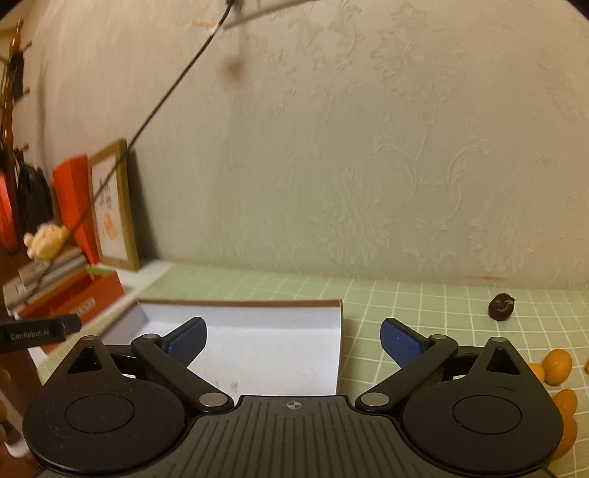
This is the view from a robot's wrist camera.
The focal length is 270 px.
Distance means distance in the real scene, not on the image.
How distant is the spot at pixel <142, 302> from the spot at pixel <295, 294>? approximately 9.9in
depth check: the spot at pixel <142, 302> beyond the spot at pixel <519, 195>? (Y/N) Y
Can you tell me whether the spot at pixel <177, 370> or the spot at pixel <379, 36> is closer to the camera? the spot at pixel <177, 370>
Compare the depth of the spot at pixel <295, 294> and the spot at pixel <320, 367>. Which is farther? the spot at pixel <295, 294>
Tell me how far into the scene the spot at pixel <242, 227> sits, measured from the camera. approximately 21.2in
